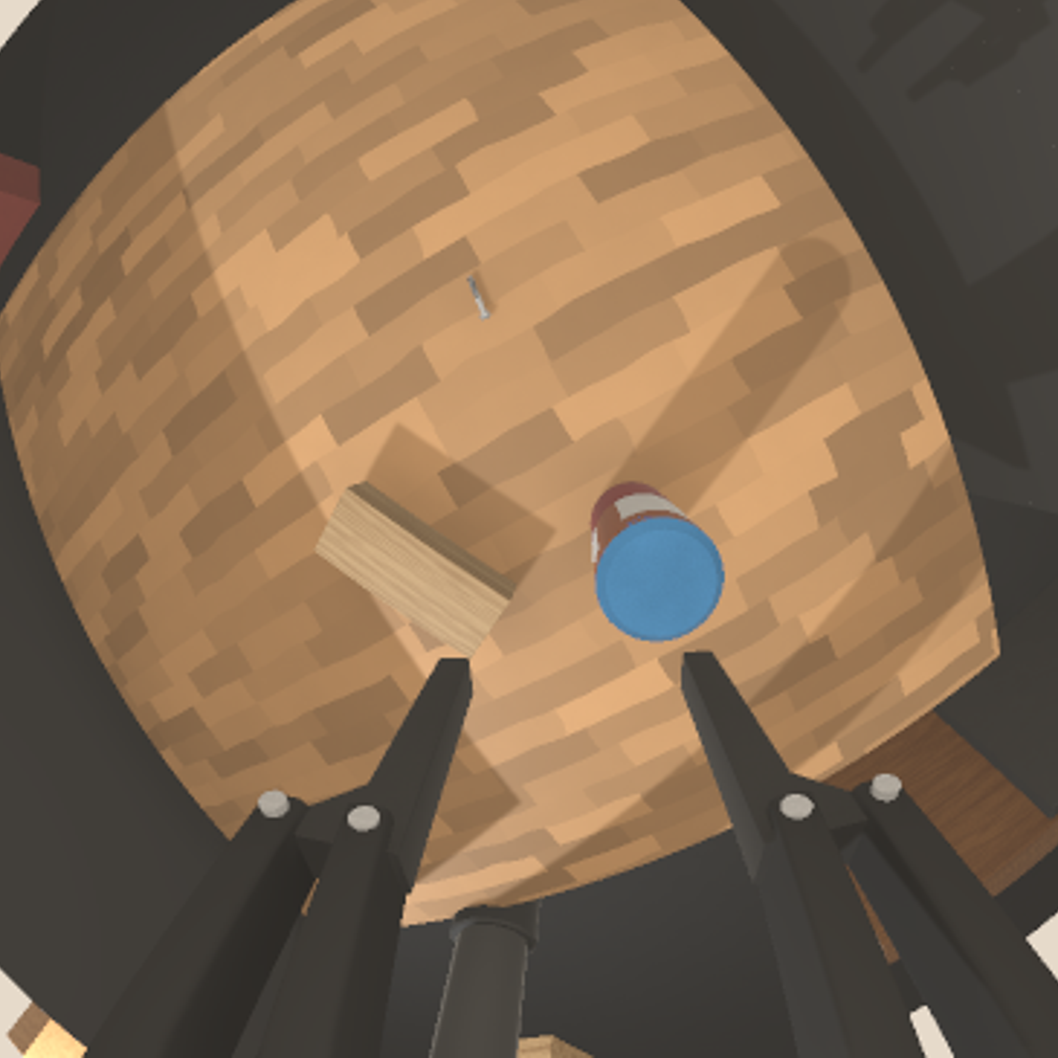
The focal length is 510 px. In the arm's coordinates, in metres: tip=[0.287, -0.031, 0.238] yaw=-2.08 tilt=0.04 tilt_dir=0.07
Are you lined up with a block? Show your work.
Block: pixel (415, 569)
Going straight down, the gripper lands at: (580, 511)
Gap right in the image ≈ -0.102 m
Gap up in the image ≈ -0.028 m
Image right, in the arm's axes = (cos(yaw), sin(yaw)) = (cos(-2.08), sin(-2.08)) = (-0.487, -0.873)
Image up, in the arm's axes = (-sin(yaw), cos(yaw)) = (0.873, -0.487)
Move = gap right * image right + gap up * image up = -0.102 * (-0.487, -0.873) + (-0.028) * (0.873, -0.487) = (0.025, 0.103) m
New position = tip + move = (0.287, -0.031) + (0.025, 0.103) = (0.312, 0.072) m
Length of the move = sqrt(0.025^2 + 0.103^2) = 0.106 m
Lined up (within 0.02 m)? 0.106 >= 0.02, so no
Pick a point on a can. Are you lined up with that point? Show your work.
Can: pixel (653, 563)
Going straight down, the gripper lands at: (580, 511)
Gap right in the image ≈ 0.029 m
Gap up in the image ≈ 0.003 m
Image right, in the arm's axes = (cos(yaw), sin(yaw)) = (cos(-2.08), sin(-2.08)) = (-0.487, -0.873)
Image up, in the arm's axes = (-sin(yaw), cos(yaw)) = (0.873, -0.487)
Move = gap right * image right + gap up * image up = 0.029 * (-0.487, -0.873) + 0.003 * (0.873, -0.487) = (-0.012, -0.027) m
New position = tip + move = (0.287, -0.031) + (-0.012, -0.027) = (0.275, -0.058) m
Length of the move = sqrt((-0.012)^2 + (-0.027)^2) = 0.030 m
Lined up (within 0.02 m)? 0.030 >= 0.02, so no
